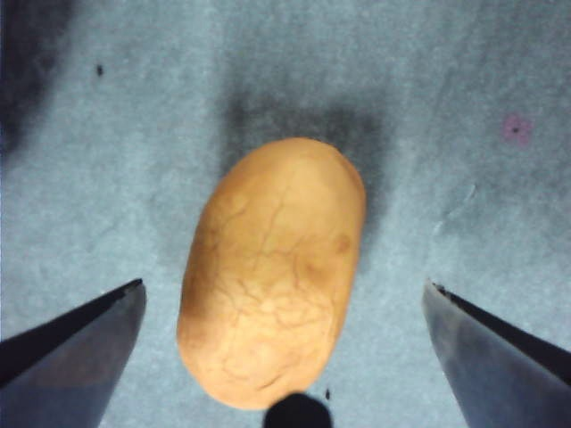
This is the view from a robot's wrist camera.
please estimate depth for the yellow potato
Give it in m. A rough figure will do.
~0.11 m

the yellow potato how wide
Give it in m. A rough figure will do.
~0.05 m

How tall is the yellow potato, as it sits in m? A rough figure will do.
~0.06 m

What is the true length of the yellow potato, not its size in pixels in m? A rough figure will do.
~0.09 m

